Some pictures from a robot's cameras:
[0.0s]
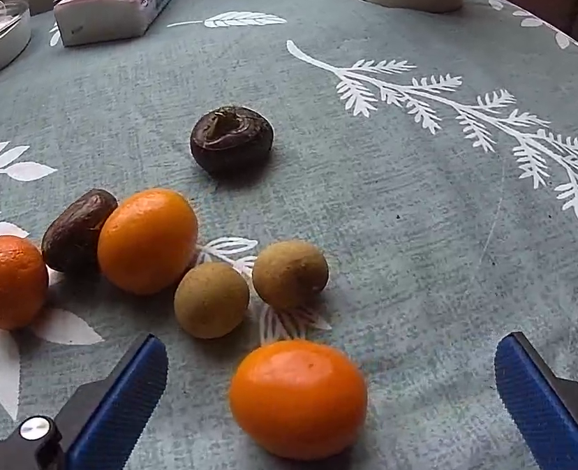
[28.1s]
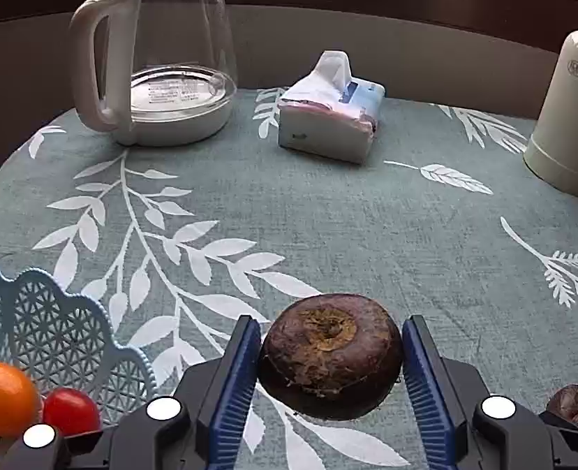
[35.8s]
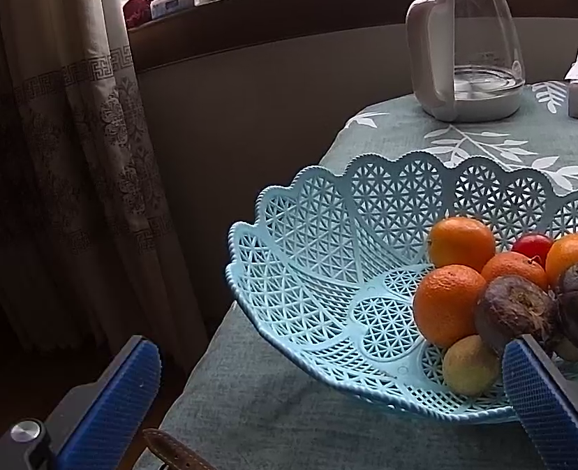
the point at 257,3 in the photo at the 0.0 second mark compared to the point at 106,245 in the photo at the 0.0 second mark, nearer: point at 106,245 in the photo at the 0.0 second mark
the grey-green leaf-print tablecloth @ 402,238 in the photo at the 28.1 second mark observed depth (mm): 329
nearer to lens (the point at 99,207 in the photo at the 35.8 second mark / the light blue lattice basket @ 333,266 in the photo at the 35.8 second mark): light blue lattice basket @ 333,266 in the photo at the 35.8 second mark
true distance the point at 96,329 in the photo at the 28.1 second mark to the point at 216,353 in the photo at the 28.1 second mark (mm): 71
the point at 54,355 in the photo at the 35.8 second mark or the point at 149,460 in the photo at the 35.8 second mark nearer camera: point at 149,460 in the photo at the 35.8 second mark
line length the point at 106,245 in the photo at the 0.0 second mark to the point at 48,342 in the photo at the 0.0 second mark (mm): 53
